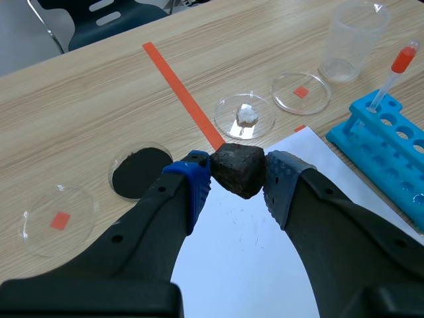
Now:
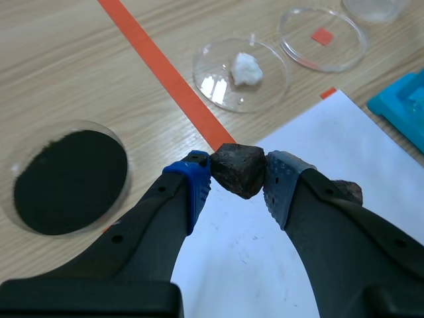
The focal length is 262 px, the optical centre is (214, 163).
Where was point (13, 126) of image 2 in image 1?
[112, 144]
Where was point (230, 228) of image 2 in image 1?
[228, 203]
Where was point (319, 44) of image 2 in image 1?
[298, 96]
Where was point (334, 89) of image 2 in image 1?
[304, 126]
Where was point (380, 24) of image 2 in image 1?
[344, 82]
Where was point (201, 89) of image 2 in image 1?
[218, 125]
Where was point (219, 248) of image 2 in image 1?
[221, 214]
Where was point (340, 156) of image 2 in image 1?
hidden
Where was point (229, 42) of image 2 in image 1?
[238, 96]
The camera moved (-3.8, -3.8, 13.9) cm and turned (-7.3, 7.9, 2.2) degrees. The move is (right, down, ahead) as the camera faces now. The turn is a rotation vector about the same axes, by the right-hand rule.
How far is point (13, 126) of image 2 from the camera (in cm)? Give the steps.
Match in image 1: (112, 144)
Lens distortion: small
Without the rotation = (112, 144) rotated by (7.3, -7.9, -2.2) degrees = (64, 112)
Shift in x = 64 - 13 = 51 px
Pixels from centre = 64 - 214 = -150 px
Depth = (focal length * move right - pixels from centre * move ahead) / shift = (262 * (-3.8) - (-150) * 13.9) / 51 = (-995.6 - (-2085)) / 51 = 1089.4 / 51 = 21.4 cm
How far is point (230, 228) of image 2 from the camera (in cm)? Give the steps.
Match in image 1: (228, 203)
Lens distortion: small
Without the rotation = (228, 203) rotated by (7.3, -7.9, -2.2) degrees = (193, 169)
Shift in y = 169 - 228 = -59 px
Pixels from centre = 169 - 163 = 6 px
Depth = (focal length * move down - pixels from centre * move ahead) / shift = (262 * (-3.8) - 6 * 13.9) / (-59) = (-995.6 - 83.4) / (-59) = -1079 / (-59) = 18.3 cm
